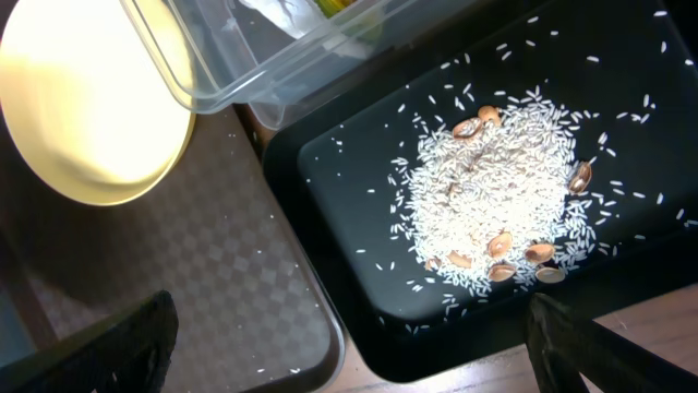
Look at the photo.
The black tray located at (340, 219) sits 26.7 centimeters from the camera.
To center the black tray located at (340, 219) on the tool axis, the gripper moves 0.5 centimeters left and 5.7 centimeters down.
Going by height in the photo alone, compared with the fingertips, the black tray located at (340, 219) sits higher.
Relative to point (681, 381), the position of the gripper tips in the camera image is higher.
